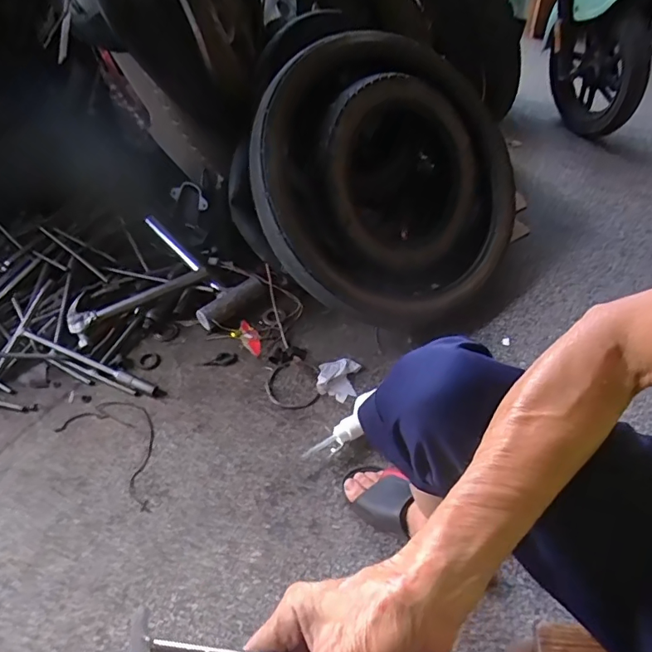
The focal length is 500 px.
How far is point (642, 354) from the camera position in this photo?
0.319m

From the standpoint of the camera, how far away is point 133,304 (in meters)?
1.055

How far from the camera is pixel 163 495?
800 millimetres

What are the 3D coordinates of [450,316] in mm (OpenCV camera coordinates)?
(246, -19, 991)

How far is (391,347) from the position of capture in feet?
3.361

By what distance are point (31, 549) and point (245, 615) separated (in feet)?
1.144

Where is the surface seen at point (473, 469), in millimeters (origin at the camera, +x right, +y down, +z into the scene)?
(88, 86, 301)

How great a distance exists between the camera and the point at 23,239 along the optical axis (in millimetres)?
1174

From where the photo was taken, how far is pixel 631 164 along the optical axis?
1.671 meters

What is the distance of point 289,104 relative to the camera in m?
0.871

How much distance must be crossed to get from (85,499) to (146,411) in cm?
17.5

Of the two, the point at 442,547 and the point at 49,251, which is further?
the point at 49,251

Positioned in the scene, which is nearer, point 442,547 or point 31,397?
point 442,547

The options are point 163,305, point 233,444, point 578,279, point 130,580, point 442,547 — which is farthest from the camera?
point 578,279

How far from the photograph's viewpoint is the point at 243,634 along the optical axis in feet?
2.158

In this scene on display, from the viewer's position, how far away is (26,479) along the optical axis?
2.754 ft

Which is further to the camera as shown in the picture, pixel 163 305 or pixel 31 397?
pixel 163 305

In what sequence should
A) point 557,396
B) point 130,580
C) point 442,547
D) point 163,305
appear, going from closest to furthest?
point 442,547, point 557,396, point 130,580, point 163,305

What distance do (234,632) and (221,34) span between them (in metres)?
1.023

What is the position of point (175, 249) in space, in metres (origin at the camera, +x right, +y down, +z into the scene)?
(-0.346, -0.176, 1.154)

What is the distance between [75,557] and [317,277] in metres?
0.571

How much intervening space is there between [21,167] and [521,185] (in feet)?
4.270

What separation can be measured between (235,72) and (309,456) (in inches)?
31.25
